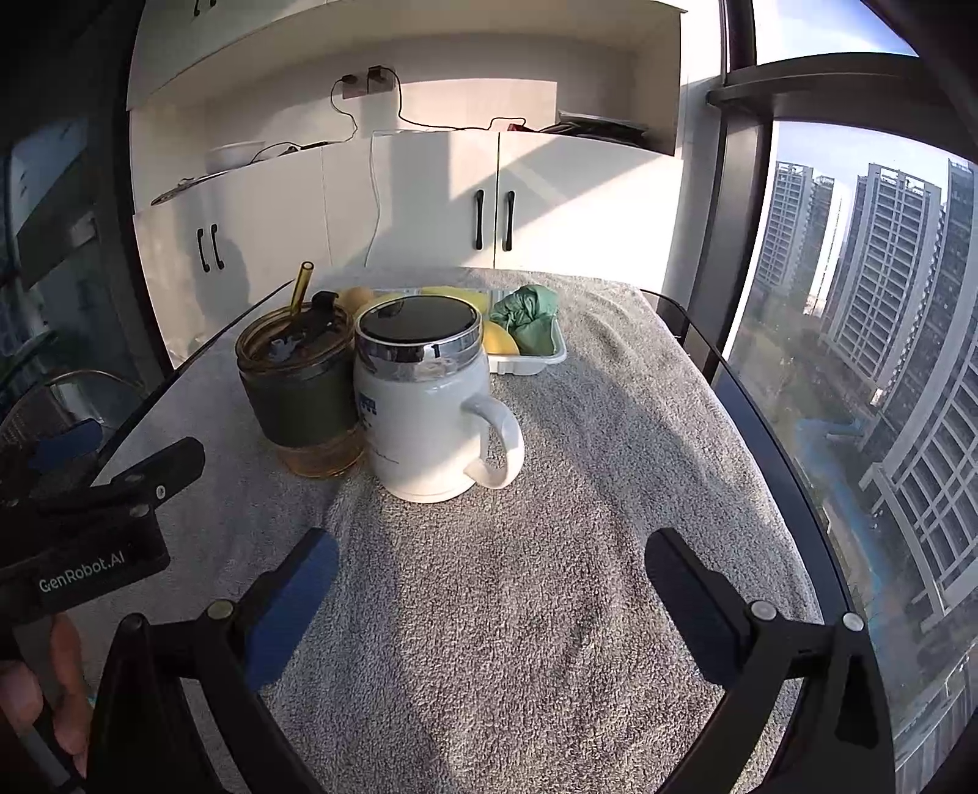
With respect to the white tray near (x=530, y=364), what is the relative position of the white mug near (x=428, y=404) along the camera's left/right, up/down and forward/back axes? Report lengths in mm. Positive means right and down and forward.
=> (-72, 46, -148)
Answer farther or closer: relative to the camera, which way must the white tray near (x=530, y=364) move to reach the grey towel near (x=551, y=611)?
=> closer
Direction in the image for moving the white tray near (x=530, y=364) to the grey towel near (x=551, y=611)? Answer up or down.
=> down
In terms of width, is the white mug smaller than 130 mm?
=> Yes.
